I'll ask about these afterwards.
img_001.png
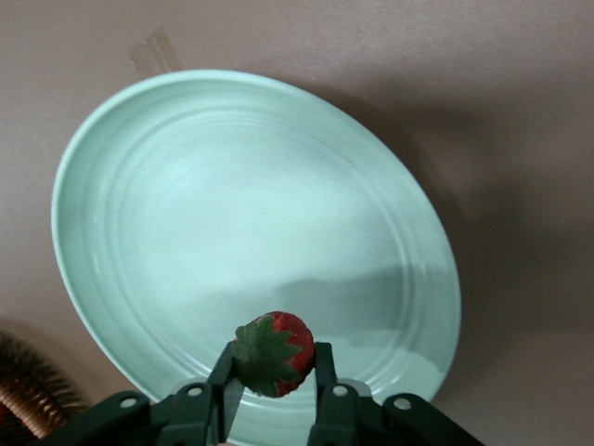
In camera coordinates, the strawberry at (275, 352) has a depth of 13.7 centimetres.
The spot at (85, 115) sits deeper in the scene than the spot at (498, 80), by 5.5 centimetres.
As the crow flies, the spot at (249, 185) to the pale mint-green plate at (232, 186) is 0.9 centimetres.
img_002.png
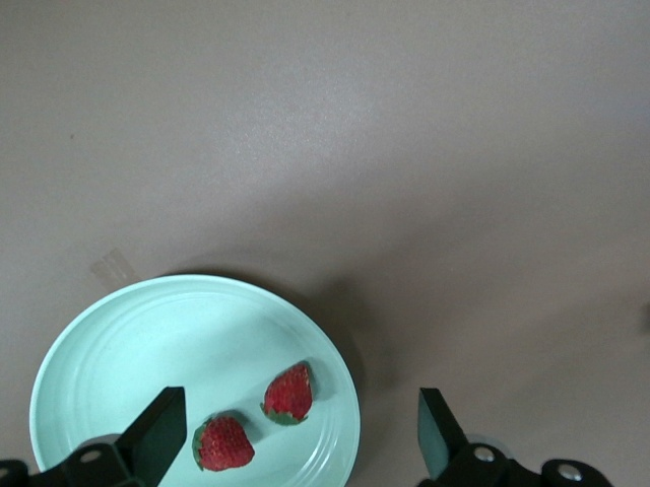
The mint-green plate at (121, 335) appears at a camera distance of 24.7 centimetres.
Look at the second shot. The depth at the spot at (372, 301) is 25.7 centimetres.
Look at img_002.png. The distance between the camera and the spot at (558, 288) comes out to 26.2 centimetres.
